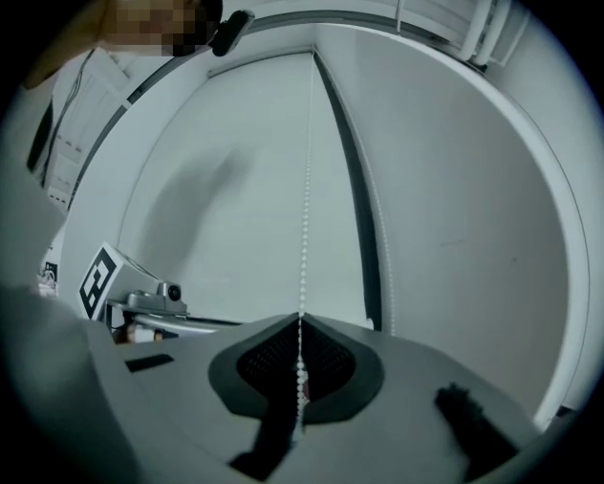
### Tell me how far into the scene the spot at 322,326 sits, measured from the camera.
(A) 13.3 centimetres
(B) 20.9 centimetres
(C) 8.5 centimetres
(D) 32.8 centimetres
(C)

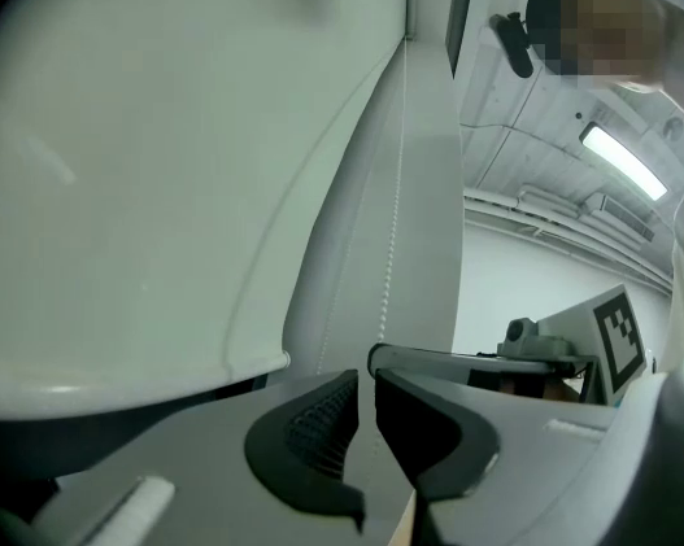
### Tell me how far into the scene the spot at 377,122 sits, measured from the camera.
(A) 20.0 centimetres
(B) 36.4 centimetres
(B)

